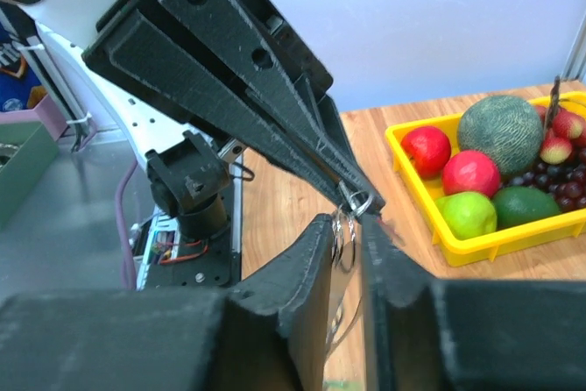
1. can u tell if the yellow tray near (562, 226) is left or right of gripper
right
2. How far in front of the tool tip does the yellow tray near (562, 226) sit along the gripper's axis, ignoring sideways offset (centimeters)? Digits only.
16.0
